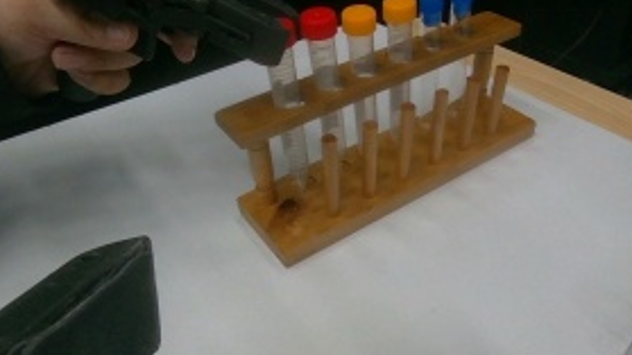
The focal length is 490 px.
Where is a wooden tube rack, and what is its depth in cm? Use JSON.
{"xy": [390, 168], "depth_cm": 36.1}
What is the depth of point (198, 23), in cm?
24.9
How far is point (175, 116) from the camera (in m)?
0.457
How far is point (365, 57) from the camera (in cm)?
31.4
